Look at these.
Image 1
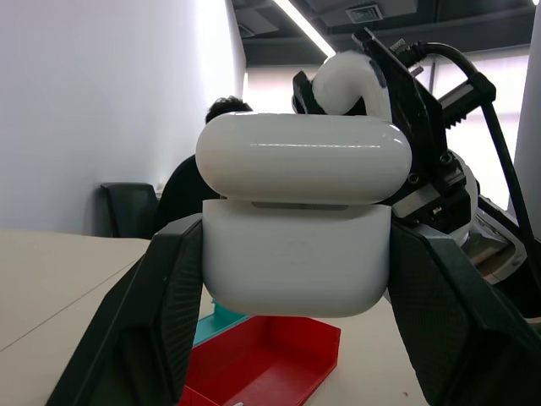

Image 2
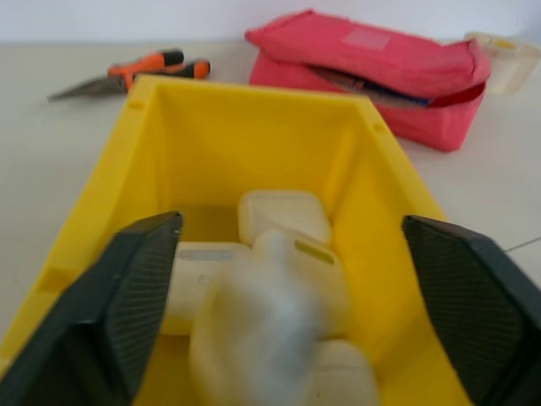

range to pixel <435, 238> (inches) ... 3.3
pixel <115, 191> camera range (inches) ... 4.5
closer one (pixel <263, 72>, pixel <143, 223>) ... pixel <143, 223>
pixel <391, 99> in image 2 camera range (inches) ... 12.6
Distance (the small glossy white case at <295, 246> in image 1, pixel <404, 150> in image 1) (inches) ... 1.4
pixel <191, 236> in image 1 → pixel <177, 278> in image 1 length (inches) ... 0.6
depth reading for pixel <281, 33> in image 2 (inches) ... 13.3
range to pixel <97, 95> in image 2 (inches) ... 12.1
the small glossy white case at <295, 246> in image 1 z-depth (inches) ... 3.3
